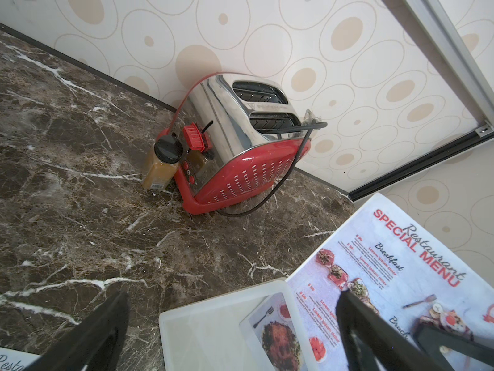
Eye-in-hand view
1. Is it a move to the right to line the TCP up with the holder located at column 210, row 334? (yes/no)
No.
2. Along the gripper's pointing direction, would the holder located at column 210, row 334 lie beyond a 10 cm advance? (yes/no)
No.
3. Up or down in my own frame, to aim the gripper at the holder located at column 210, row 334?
Down.
